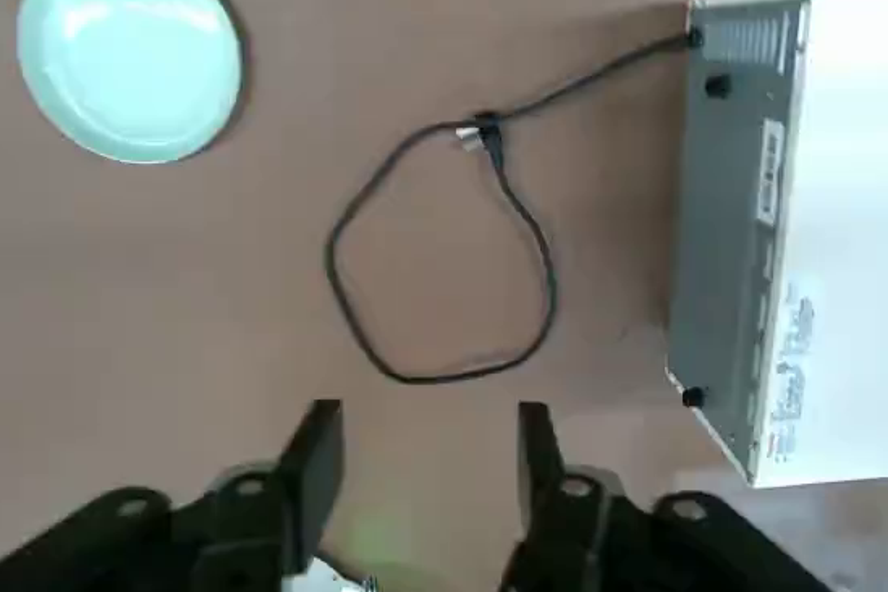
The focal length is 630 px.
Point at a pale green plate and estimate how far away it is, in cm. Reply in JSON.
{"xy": [126, 39], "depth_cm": 54.3}
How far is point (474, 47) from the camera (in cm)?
56.6
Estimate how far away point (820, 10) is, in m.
0.369
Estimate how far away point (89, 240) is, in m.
0.601
